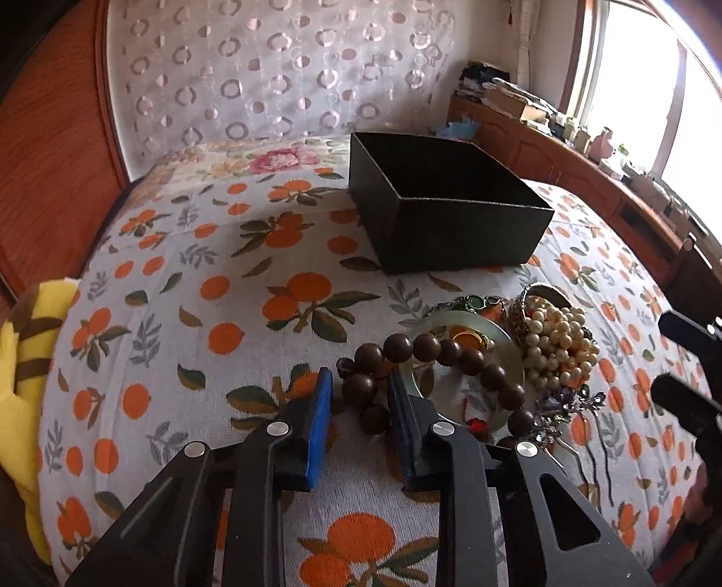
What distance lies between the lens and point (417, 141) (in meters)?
0.220

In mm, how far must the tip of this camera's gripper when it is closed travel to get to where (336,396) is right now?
14

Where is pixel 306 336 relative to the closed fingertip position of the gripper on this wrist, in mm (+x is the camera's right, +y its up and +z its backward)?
(-29, 19, -15)

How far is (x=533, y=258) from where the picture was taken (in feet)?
0.690

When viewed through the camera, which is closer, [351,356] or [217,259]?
[351,356]

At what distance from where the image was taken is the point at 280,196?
23.5 cm

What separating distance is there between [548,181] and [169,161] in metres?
1.848

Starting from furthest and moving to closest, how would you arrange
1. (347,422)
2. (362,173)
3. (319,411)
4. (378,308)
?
(362,173) > (378,308) > (347,422) > (319,411)

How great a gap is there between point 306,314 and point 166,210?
0.208m

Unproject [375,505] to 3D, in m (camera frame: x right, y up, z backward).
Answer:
(0.006, -0.083, -0.095)

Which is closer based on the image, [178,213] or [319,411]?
[319,411]

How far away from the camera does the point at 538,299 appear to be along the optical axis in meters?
0.153

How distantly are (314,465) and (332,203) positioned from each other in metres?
0.209

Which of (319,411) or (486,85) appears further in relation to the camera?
(486,85)

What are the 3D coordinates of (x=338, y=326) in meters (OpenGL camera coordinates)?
(-0.012, -0.010, -0.151)

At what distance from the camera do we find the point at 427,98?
1.589 m

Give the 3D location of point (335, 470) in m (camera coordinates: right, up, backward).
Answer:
(-0.011, -0.069, -0.104)

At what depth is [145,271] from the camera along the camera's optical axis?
16.6 cm

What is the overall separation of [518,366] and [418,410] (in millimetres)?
83

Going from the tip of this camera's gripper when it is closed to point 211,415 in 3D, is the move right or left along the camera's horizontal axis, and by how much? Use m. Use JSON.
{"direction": "left", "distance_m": 0.071}

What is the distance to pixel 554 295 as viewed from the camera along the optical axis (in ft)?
0.533

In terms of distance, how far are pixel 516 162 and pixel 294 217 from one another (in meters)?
1.673

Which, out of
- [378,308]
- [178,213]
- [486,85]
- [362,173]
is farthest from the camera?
[486,85]

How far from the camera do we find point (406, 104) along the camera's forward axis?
5.293ft

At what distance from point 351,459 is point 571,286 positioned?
8.91 inches

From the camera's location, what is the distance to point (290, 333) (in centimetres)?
14.5

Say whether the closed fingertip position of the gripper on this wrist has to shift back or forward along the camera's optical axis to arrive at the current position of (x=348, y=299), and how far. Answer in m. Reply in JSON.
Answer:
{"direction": "forward", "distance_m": 0.033}
